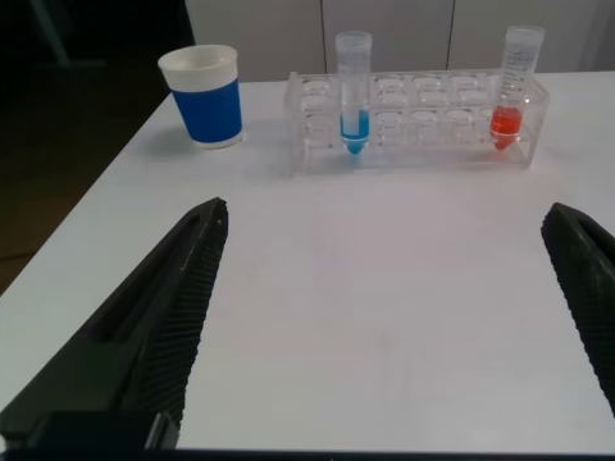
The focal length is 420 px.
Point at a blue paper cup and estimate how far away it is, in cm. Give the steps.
Position in the image: (197, 91)
Endpoints: (196, 46), (203, 147)
Span in pixels = √((203 − 196)² + (147 − 46)²) = 101 px
True span ≈ 10.8 cm
Depth = focal length × true span / span in pixels = 420 × 10.8 / 101 = 44.9 cm
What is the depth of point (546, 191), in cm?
38.2
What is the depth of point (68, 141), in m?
2.09
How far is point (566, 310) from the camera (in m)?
0.28
